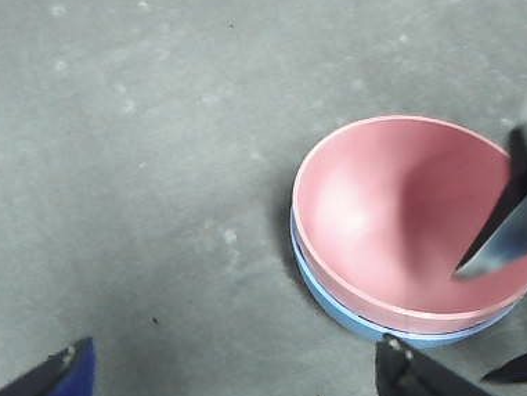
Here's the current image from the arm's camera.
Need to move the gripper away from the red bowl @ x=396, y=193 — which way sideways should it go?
Left.
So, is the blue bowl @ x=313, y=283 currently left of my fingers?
No.
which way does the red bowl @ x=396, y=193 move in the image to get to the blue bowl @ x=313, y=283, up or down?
Down.
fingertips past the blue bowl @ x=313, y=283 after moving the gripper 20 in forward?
Yes.
